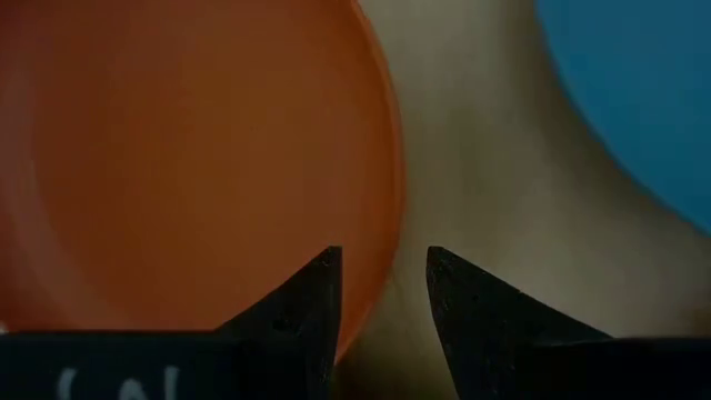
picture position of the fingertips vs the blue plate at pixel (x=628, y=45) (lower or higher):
lower
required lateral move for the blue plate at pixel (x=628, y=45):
right
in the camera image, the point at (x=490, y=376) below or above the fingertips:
below
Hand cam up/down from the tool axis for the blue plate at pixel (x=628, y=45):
up
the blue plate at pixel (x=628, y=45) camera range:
10.9 centimeters
